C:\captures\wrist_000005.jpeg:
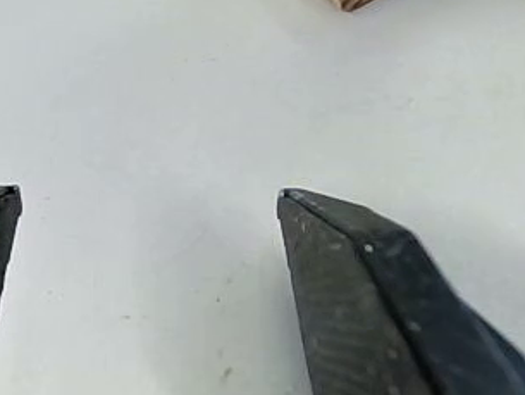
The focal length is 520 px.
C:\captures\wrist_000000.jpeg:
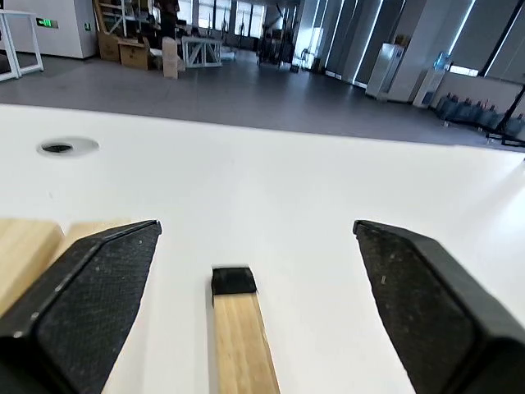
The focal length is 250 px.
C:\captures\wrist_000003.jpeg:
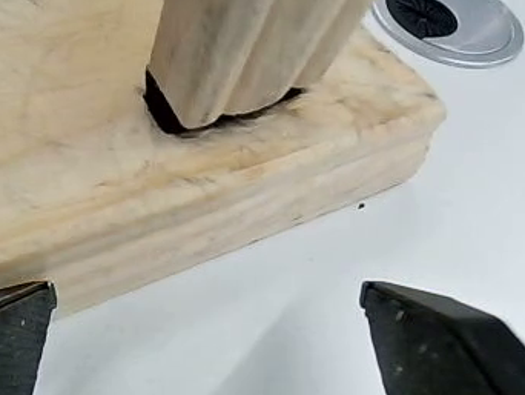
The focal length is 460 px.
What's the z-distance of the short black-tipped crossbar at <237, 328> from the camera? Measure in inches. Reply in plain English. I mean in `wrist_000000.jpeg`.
Roughly 5.1 in from the viewpoint.

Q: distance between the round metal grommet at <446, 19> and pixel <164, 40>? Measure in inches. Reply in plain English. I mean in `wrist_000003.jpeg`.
Somewhere around 6.2 in.

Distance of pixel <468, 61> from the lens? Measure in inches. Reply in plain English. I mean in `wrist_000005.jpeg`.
Approximately 4.9 in.

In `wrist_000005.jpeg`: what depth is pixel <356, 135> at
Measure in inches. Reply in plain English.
The depth is 4.9 in.

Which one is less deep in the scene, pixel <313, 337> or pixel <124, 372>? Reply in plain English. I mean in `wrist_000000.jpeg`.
Looks like pixel <124, 372>.

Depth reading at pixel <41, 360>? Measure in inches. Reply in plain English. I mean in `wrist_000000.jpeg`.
It's roughly 1.8 in from the lens.

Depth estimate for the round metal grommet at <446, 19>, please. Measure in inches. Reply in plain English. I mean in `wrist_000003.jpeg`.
Around 8.8 in.

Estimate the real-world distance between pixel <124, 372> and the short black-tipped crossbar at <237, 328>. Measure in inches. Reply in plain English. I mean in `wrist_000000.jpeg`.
Approximately 2.2 in.

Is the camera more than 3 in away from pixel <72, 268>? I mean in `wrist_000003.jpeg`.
yes

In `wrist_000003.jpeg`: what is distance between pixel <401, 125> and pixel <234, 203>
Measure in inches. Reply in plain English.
My estimate is 2.2 in.

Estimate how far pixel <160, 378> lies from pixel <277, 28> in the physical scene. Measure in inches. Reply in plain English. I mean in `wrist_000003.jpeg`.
About 3.2 in apart.

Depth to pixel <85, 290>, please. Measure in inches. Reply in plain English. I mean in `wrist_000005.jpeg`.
4.8 in, roughly.

